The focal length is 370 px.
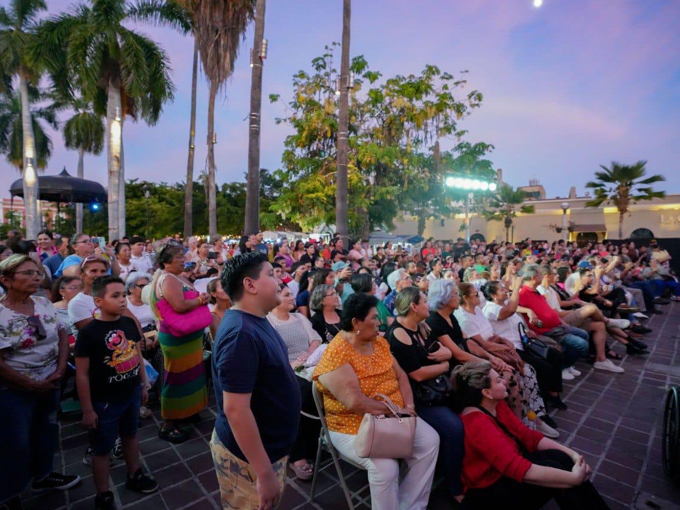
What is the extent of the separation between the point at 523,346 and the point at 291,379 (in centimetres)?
410

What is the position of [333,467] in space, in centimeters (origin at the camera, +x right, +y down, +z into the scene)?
(-6, 184, 324)

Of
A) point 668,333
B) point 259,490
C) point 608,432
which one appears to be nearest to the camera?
point 259,490

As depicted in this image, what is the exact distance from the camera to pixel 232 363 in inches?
56.7

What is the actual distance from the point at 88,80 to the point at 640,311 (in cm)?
1872

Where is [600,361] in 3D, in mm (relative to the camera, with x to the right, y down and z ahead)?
(4077, 1670, 5981)

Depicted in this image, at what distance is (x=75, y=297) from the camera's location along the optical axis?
3.17 meters

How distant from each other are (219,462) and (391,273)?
5.85 meters

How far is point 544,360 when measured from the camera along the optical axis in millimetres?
4663

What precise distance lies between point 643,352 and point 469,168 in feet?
66.8

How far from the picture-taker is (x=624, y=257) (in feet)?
41.3

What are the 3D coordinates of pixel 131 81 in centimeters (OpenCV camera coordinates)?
(-786, -657, 1394)

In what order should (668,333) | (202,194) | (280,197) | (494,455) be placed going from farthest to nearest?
(202,194) → (280,197) → (668,333) → (494,455)

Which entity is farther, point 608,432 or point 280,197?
point 280,197

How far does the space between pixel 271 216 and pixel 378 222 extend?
22.2ft

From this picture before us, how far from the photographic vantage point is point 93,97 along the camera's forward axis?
13516mm

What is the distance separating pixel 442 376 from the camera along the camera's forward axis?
10.6 ft

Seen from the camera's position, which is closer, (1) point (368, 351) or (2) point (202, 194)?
(1) point (368, 351)

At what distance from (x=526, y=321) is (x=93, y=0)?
56.7 ft

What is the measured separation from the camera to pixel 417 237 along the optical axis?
23521 mm

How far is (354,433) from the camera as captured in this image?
2.53 metres

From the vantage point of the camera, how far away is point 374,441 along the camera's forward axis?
2.29 metres

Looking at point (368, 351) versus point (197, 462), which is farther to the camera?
point (197, 462)
